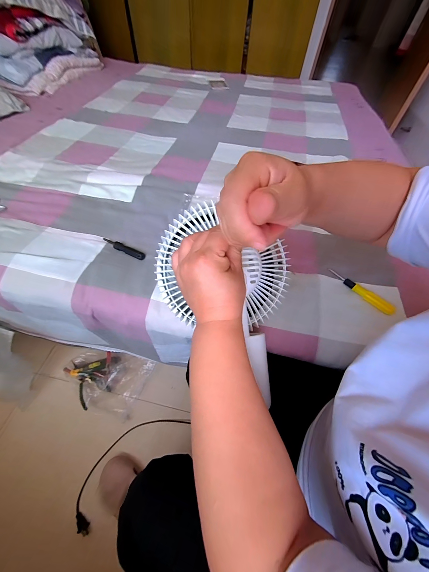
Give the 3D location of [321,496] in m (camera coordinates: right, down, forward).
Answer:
(0.121, 0.240, 0.253)

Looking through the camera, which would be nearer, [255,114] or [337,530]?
[337,530]

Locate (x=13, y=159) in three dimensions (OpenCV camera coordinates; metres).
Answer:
(-0.648, -0.408, 0.716)

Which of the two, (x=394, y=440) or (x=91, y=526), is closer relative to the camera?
(x=394, y=440)

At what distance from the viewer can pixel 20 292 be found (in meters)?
0.467

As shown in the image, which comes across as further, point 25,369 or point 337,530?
point 25,369

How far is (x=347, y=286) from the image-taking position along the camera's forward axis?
0.472 metres

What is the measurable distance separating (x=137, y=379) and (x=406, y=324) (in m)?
0.726

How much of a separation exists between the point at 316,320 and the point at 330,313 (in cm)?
4.0

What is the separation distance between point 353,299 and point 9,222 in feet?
2.727

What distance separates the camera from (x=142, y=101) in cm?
106.8

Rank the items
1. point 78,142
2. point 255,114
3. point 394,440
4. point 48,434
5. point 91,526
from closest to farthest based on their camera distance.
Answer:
point 394,440, point 91,526, point 48,434, point 78,142, point 255,114

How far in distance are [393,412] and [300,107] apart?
4.659ft

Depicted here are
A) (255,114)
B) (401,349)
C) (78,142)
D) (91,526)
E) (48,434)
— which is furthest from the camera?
(255,114)

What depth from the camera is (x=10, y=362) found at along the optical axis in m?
0.657

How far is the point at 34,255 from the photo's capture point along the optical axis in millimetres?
491

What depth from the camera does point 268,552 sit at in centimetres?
13.4

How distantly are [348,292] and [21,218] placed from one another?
810 mm

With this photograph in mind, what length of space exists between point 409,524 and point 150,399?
0.707 metres

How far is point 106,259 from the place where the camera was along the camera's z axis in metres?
0.507

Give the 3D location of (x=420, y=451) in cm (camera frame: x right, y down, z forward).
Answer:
(14.0, 11.2, 15.0)

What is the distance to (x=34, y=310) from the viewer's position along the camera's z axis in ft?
1.636

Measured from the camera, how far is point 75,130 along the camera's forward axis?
2.823ft
